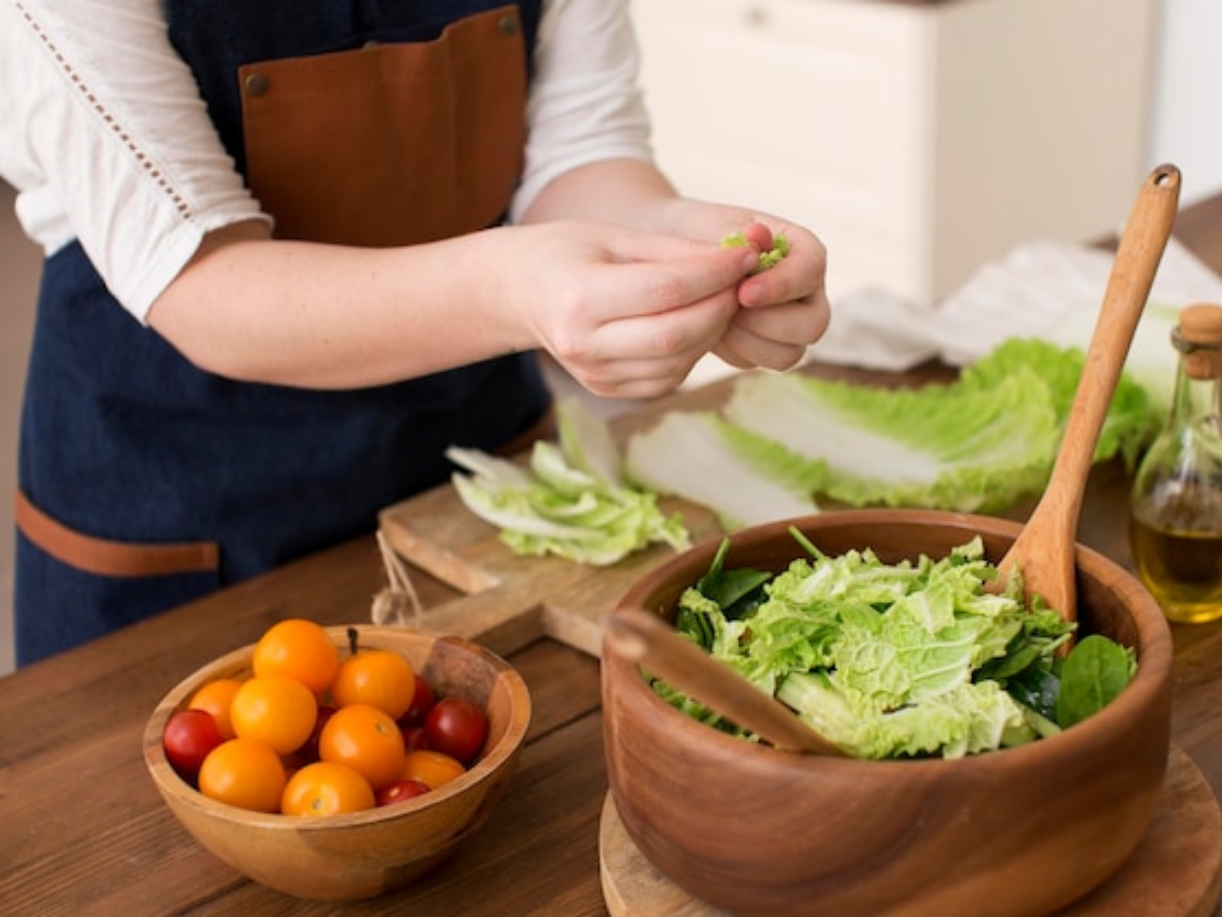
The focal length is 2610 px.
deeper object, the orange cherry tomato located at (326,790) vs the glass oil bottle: the glass oil bottle
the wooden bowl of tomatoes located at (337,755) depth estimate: 4 feet
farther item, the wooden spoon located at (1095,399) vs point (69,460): point (69,460)
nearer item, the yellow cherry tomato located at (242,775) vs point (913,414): the yellow cherry tomato located at (242,775)
